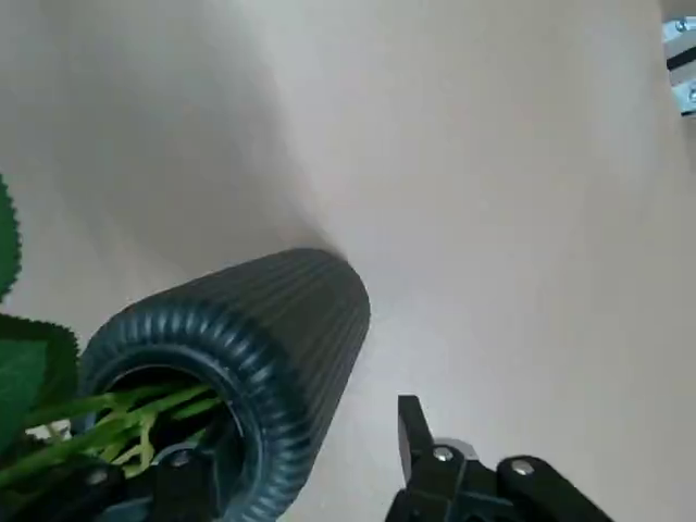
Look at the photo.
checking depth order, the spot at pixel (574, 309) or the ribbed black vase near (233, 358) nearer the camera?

ribbed black vase near (233, 358)

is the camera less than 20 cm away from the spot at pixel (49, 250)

no

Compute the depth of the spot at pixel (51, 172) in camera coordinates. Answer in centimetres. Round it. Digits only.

32

